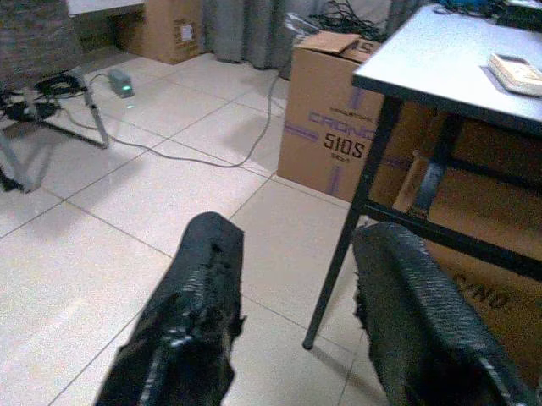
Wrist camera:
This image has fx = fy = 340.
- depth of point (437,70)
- roughly 49.5 centimeters
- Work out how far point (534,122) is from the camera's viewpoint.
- roughly 37.7 centimeters
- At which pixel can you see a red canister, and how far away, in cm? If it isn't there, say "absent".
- absent
